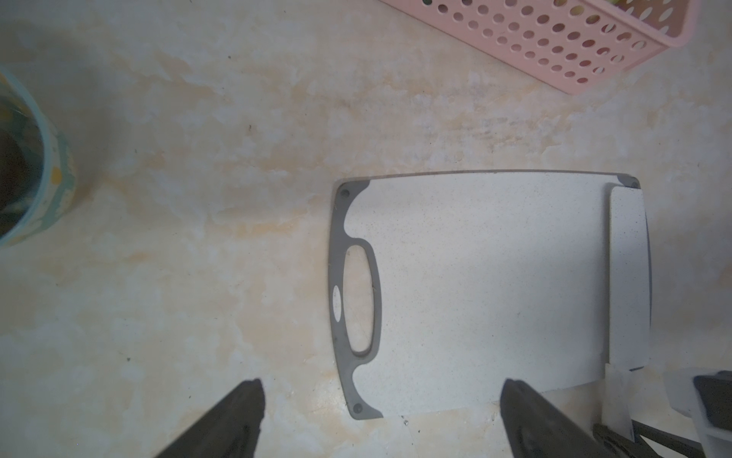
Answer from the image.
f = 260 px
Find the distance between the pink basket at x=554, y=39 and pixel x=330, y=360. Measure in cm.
31 cm

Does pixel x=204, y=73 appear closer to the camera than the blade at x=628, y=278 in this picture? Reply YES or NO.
YES

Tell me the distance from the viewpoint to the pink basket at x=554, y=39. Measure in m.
0.21 m

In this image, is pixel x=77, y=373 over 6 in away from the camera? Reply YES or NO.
YES

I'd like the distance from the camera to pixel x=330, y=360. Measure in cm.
22 cm

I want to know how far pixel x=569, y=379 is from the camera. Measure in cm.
26 cm

